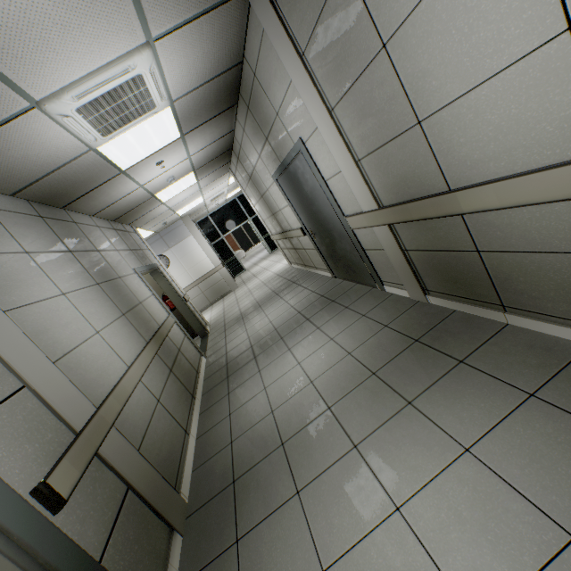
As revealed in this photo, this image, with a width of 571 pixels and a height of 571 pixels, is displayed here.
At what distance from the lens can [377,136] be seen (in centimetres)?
221

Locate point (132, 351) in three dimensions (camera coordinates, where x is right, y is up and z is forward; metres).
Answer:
(-1.78, -0.76, 3.32)

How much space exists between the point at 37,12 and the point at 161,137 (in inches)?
90.9

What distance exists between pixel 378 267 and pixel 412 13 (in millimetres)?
2483

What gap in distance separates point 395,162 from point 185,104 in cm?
272

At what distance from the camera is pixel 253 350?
466 cm

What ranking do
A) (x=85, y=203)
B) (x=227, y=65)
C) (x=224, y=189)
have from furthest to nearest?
(x=224, y=189), (x=85, y=203), (x=227, y=65)

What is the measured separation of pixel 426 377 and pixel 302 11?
2.89m

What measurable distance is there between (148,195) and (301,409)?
5208 millimetres

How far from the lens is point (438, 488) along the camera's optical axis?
1.51 metres

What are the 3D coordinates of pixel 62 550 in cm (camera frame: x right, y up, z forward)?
(-110, -131, 142)

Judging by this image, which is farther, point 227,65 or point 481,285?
point 227,65

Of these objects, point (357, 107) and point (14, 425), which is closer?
point (14, 425)

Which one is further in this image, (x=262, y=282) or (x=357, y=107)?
(x=262, y=282)

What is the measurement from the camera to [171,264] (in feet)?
34.8

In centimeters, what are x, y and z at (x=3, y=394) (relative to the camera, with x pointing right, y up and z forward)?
(-165, -64, 167)

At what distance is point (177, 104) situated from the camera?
3371 mm

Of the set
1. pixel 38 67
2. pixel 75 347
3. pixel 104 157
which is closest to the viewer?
pixel 38 67

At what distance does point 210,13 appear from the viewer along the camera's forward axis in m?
2.39

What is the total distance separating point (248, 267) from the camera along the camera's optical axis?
15.3 m

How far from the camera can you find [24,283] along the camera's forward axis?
2406mm

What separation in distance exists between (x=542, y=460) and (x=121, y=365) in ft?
10.9

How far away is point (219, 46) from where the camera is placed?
285 centimetres
